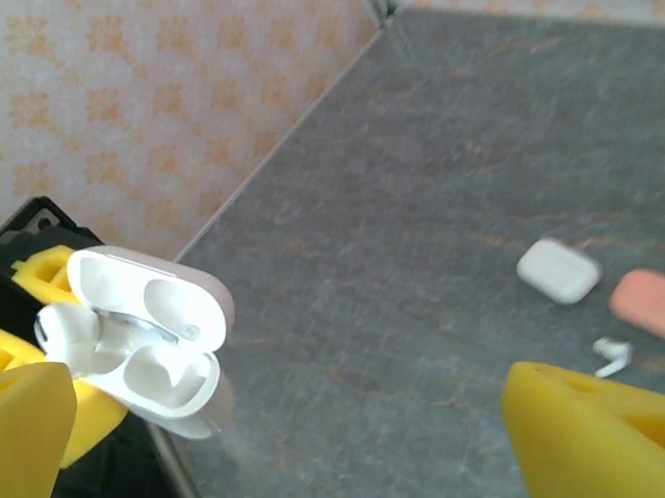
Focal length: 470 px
Question: Is the target, the closed white case at (557, 269), left or right of where the fingers are?
a: right b: left
Answer: a

Question: Checking: how far is the loose white earbud from my camera right now?
a: 24 cm b: 36 cm
Answer: b

Question: The coral case at (641, 299) sits on which side of the fingers, left or right?
a: left b: right
Answer: b

Question: With 44 cm more along my pointing direction, would I still be short of the coral case at (641, 299)?
a: Yes b: No
Answer: b

Question: Horizontal alignment with the loose white earbud requires moving which way, left or right?
a: right b: left
Answer: a

